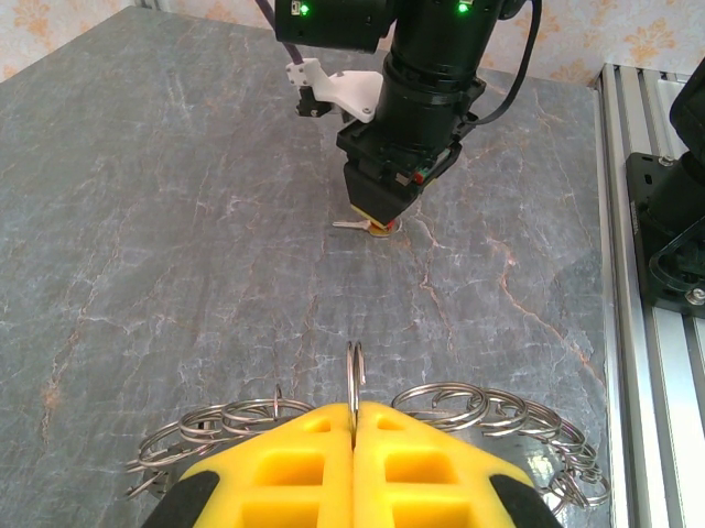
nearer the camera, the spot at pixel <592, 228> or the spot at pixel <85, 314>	The spot at pixel <85, 314>
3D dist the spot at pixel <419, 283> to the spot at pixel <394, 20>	19.2 cm
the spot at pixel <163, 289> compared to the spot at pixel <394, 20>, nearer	The spot at pixel <394, 20>
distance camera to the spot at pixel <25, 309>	33.1 cm
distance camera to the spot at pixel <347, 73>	33.3 cm
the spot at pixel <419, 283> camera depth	35.4 cm
